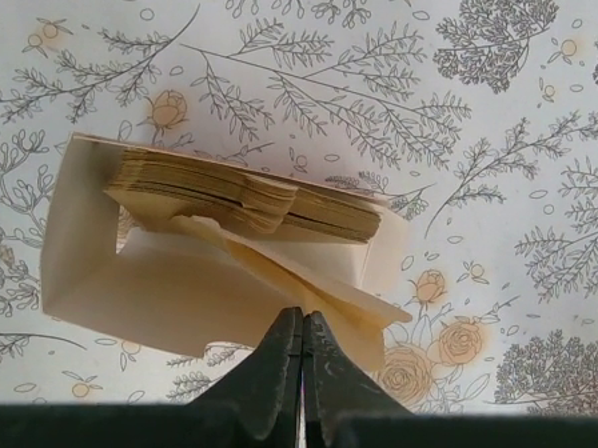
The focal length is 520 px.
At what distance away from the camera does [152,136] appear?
0.272 metres

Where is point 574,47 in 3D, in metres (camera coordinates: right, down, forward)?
(0.155, -0.099, 0.294)

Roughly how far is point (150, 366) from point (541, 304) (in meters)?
0.230

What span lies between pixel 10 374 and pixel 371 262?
0.204 meters

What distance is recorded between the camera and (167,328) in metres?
0.176

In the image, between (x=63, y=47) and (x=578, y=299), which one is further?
(x=578, y=299)

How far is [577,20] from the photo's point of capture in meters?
0.292

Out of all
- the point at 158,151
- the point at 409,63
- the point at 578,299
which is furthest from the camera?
the point at 578,299

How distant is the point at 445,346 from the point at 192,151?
7.11 inches

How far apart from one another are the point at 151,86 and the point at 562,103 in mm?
227

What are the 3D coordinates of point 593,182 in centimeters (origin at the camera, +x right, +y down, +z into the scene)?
(17.3, -2.5, 30.2)

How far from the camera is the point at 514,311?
0.304 meters

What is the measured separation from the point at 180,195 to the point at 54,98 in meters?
0.142

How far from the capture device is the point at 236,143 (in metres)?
0.278

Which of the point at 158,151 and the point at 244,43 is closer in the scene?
the point at 158,151

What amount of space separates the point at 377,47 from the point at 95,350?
0.222m

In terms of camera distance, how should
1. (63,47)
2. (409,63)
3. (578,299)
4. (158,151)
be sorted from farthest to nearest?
(578,299) > (409,63) > (63,47) > (158,151)

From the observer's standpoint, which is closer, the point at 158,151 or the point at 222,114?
the point at 158,151

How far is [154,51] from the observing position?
0.269 m

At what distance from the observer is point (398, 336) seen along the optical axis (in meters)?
0.297

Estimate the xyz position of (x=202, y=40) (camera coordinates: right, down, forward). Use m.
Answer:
(-0.049, -0.093, 0.271)

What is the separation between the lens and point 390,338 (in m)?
0.296

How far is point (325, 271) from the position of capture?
286mm
